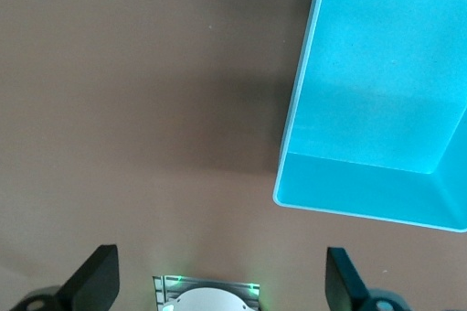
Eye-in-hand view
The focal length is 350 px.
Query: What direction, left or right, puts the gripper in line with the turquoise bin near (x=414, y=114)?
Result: Right, that's it.
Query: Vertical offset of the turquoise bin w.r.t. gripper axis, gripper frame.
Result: I'd say 42 mm up.
